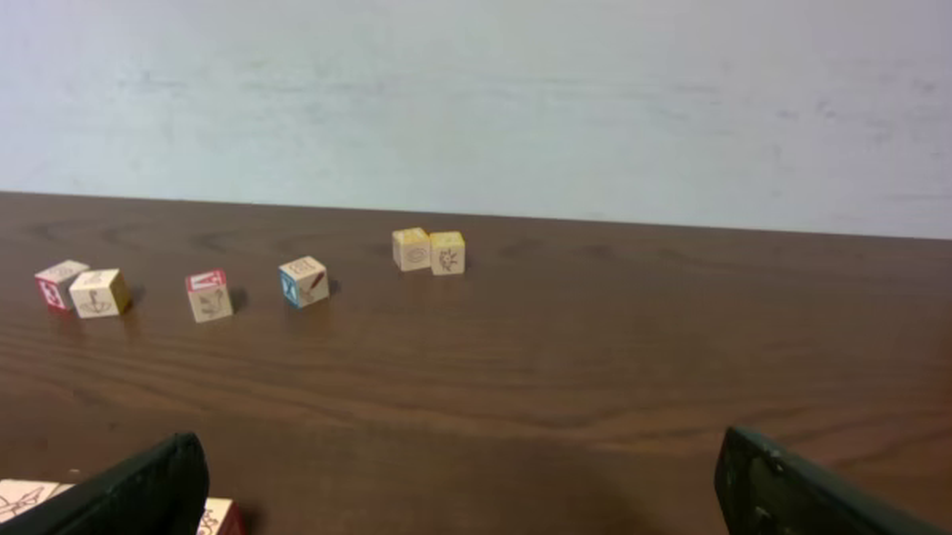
Input: In the direction the gripper is pointing, how far off is the blue-faced cube near (x=304, y=273)?
Output: About 31.8cm
Input: Estimate how far the blue-faced cube near (x=304, y=273) sits to the left or right of the gripper tips.
Output: Left by 12.2cm
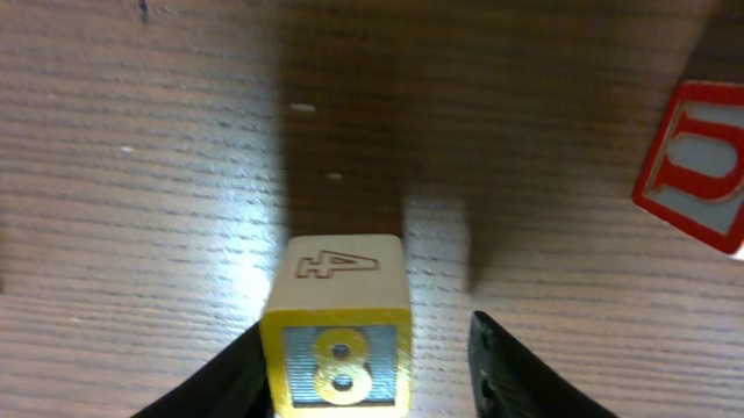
Input: Estimate how far the red-edged block near (x=688, y=192) sits to the left or right of the gripper tips.
Output: Right by 6.8cm
